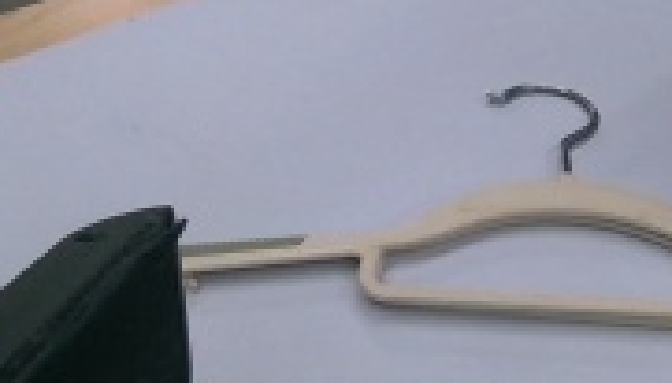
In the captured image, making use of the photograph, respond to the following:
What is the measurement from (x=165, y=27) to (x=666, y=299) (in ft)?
0.999

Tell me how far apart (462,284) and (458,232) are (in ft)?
0.087

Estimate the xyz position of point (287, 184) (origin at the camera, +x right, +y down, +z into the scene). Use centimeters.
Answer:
(-1.9, -0.3, 34.8)

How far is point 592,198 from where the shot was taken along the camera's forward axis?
32.0 centimetres

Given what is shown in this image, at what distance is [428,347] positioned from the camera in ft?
0.900

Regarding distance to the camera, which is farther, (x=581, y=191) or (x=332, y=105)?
(x=332, y=105)

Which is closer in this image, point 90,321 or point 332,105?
point 90,321

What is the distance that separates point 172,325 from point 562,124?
0.305 m

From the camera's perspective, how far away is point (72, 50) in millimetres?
443

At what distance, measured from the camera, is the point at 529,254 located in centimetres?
30.5

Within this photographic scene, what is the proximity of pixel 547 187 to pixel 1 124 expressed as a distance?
25.1 centimetres

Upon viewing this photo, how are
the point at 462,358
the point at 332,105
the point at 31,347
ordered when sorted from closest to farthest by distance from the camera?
the point at 31,347, the point at 462,358, the point at 332,105

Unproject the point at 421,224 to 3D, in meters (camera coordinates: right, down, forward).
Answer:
(0.034, 0.013, 0.317)

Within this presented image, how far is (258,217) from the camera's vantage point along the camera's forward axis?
332mm

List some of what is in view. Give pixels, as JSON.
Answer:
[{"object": "hanger", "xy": [581, 295]}]

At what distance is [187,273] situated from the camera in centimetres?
30.9

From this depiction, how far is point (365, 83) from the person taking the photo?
0.405 m

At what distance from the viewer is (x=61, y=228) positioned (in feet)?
1.098
